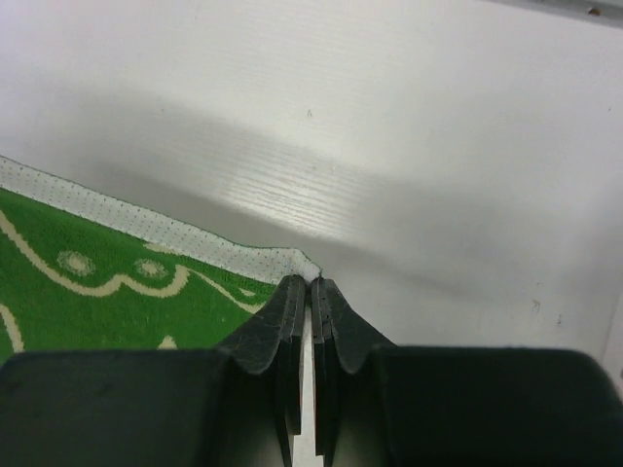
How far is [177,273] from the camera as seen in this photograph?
0.759 feet

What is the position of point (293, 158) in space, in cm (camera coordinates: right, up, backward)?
(-1.0, 4.7, -24.3)

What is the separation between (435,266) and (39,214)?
24.4 cm

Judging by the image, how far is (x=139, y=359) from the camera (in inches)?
1.27

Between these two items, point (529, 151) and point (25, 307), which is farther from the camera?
point (25, 307)

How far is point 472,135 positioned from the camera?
0.751ft

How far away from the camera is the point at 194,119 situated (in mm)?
250

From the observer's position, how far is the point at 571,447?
0.091 ft

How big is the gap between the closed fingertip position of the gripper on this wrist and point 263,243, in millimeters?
101

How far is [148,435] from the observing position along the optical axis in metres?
0.028

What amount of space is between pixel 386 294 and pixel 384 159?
0.083 meters

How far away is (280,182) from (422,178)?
8.8 centimetres

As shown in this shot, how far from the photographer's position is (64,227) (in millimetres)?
232

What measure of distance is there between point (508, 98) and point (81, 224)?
268 mm

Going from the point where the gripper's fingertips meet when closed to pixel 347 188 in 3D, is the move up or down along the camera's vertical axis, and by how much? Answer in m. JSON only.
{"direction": "up", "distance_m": 0.046}

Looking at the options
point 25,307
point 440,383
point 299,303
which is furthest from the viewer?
point 25,307

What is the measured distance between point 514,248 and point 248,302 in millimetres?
162

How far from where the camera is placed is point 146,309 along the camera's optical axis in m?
0.239

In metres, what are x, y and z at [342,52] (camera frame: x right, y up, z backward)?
(0.020, 0.112, -0.237)

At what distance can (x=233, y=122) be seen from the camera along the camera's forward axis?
0.247 meters

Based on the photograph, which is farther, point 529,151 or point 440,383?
point 529,151

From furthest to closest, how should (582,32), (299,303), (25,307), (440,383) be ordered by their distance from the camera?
1. (25,307)
2. (582,32)
3. (299,303)
4. (440,383)

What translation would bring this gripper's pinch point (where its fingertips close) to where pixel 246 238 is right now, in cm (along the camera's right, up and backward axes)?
(-3.7, 1.4, -9.8)

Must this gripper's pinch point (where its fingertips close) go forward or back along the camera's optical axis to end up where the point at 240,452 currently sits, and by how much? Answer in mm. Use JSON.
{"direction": "back", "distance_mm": 105}

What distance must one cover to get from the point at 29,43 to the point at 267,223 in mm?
210

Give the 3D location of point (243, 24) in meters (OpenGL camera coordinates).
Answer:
(-0.042, 0.133, -0.245)

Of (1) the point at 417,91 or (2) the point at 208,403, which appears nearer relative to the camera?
(2) the point at 208,403
